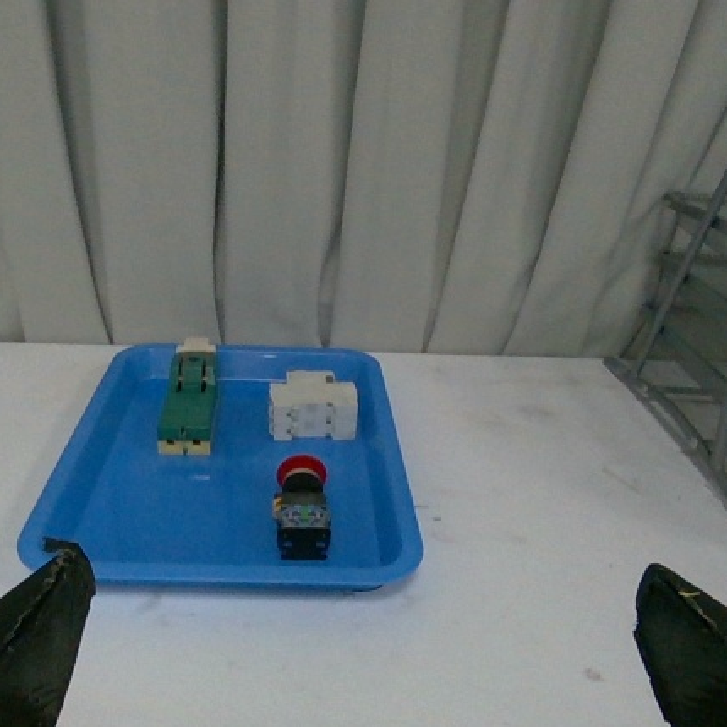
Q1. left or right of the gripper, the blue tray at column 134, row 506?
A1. left

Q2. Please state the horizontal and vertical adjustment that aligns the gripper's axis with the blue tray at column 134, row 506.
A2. left 126 millimetres / down 241 millimetres

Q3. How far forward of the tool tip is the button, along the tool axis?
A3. 290 millimetres

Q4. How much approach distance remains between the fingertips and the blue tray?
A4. 326 millimetres

